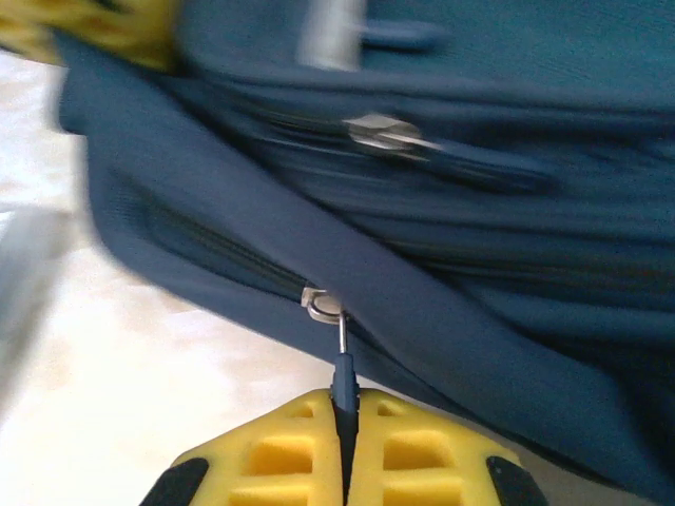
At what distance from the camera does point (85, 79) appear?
about 4.4 in
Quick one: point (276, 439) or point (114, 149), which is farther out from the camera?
point (114, 149)
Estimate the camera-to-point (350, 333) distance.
about 4.3 in
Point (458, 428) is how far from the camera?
about 2.8 in
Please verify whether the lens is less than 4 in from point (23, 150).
nope
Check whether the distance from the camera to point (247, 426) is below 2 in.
nope
